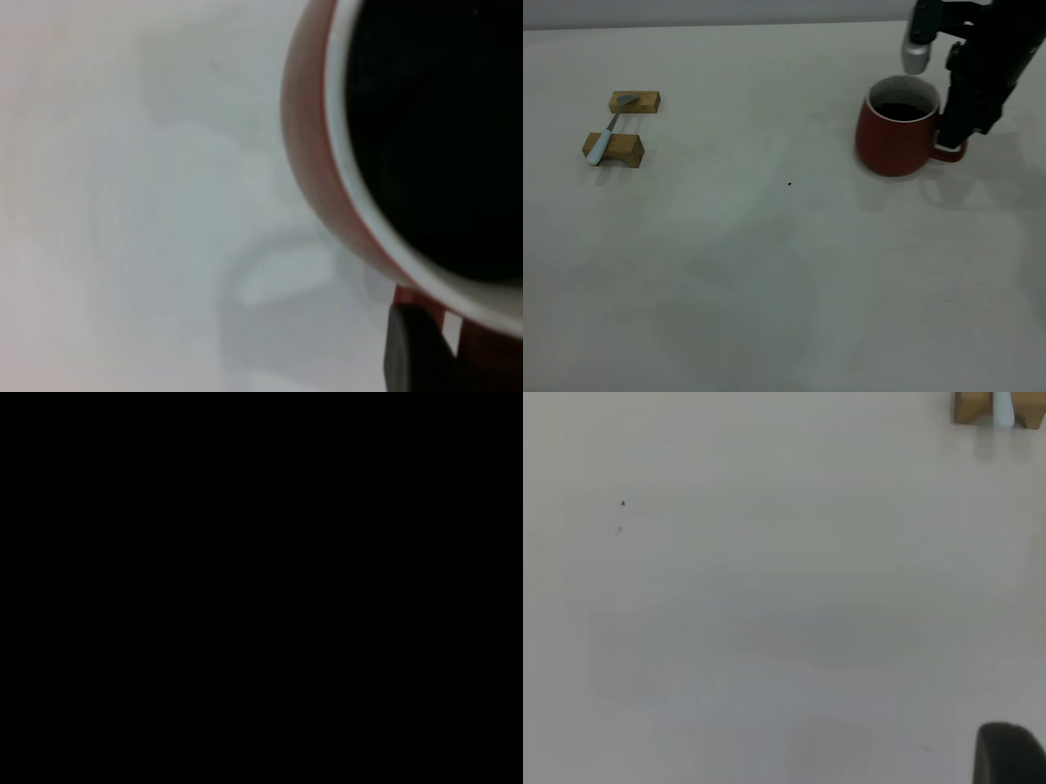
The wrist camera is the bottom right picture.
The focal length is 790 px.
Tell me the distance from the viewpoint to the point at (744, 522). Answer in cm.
Around 54.6 cm.
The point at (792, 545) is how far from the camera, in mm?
Around 536 mm.
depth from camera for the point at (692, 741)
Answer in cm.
Around 48.3 cm.
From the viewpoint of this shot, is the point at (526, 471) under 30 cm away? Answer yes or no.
No.
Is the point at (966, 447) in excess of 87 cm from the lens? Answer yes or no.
No.
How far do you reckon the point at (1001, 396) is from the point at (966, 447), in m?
Around 0.042 m.
